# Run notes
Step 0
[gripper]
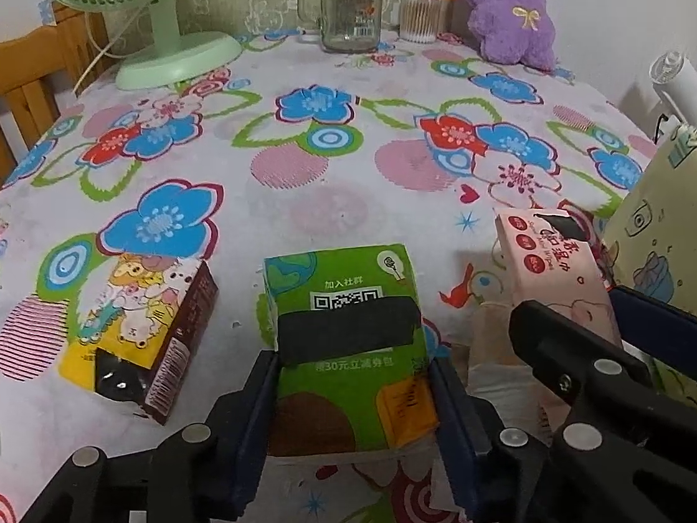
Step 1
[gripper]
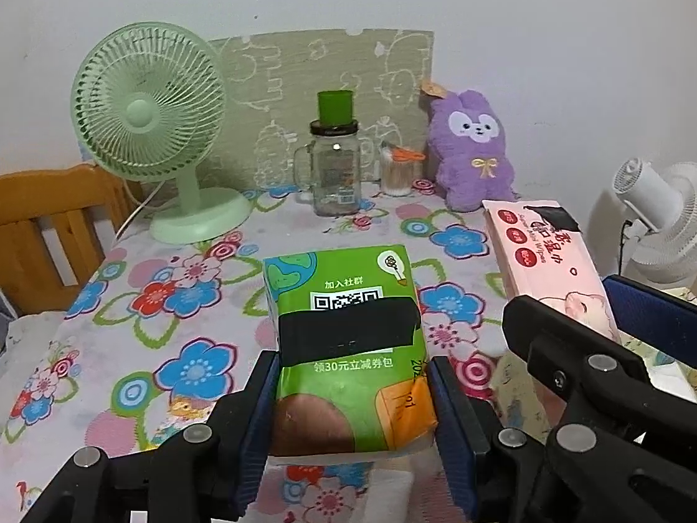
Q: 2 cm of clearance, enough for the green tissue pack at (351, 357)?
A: no
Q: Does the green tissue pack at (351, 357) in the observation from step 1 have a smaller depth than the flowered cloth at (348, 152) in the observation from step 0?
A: yes
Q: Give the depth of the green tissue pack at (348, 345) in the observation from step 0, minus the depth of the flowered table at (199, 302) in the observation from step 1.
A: -30.5 cm
